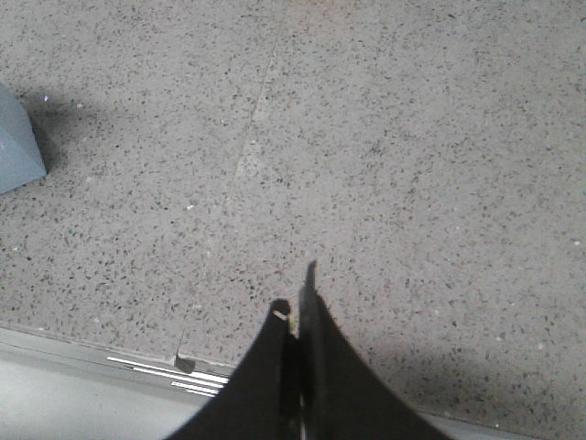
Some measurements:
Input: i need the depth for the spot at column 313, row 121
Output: About 29.8 cm from the camera.
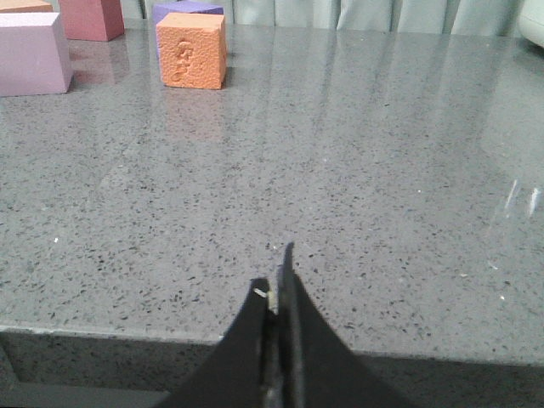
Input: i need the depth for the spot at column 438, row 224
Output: About 24.8 cm from the camera.
